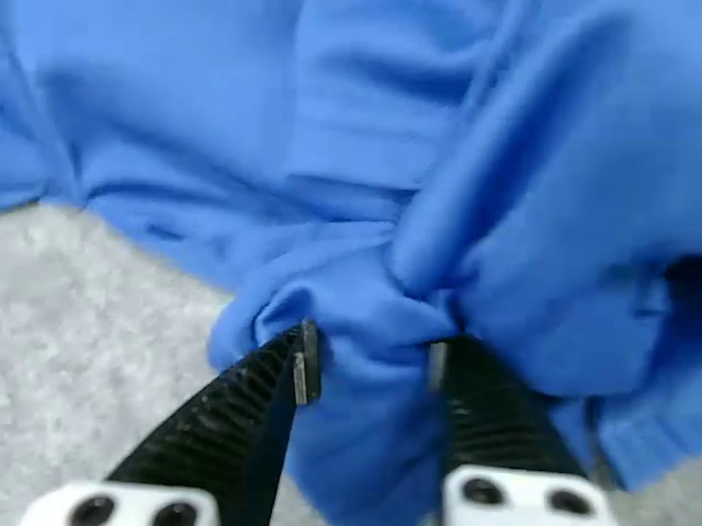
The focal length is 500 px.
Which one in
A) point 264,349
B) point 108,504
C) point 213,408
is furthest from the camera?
point 264,349

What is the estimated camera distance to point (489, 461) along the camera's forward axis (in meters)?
0.08

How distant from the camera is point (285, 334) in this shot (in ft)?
0.41

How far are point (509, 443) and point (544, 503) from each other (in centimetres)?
1.5

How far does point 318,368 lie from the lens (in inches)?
4.81

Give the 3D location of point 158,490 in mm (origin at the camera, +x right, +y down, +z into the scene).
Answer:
(-26, 34, 74)

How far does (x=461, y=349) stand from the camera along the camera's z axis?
0.12 metres

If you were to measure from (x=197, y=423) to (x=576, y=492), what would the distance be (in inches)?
2.51

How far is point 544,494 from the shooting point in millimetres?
72

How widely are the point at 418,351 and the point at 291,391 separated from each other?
32mm

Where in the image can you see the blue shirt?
(361, 132)

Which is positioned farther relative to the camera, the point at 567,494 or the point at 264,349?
the point at 264,349

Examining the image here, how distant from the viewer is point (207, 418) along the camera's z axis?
94 millimetres

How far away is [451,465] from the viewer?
0.267ft

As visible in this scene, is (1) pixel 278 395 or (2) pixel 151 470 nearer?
(2) pixel 151 470

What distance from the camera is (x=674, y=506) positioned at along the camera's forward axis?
0.416 ft

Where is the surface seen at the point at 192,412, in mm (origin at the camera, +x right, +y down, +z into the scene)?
(-28, 30, 96)
